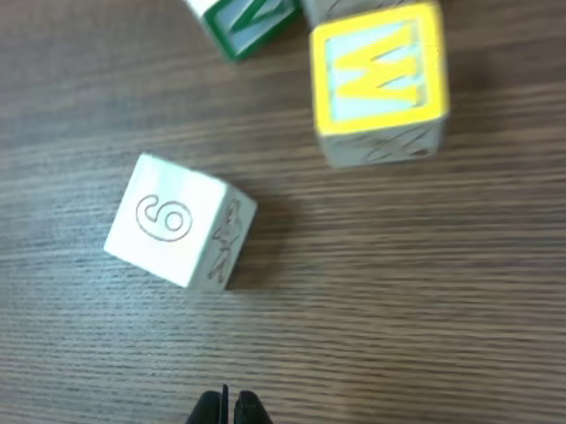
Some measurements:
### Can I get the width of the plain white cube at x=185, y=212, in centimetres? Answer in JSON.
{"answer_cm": 3.8}

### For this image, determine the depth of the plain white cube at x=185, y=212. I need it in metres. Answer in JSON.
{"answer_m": 0.124}

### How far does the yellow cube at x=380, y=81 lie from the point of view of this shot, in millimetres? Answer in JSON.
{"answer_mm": 112}

